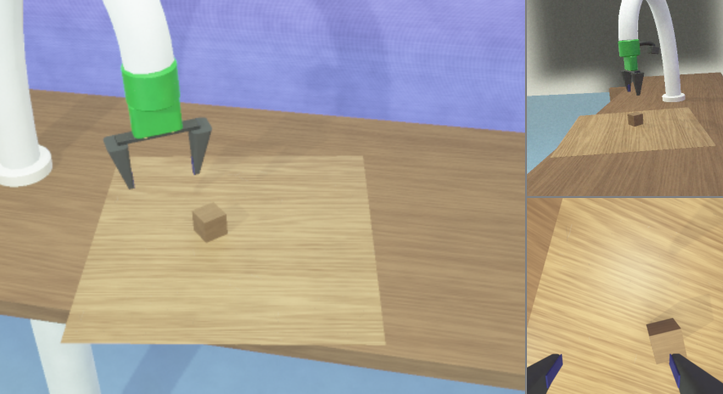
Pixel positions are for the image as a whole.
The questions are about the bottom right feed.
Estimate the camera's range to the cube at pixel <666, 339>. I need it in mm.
183 millimeters.

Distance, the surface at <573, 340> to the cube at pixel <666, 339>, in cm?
11.3 centimeters.

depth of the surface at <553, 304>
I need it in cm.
21.1 centimeters.

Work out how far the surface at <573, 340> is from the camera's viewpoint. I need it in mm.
220 millimeters.

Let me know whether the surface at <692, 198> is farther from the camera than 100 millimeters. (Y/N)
Y.

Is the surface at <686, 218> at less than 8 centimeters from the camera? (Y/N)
N.

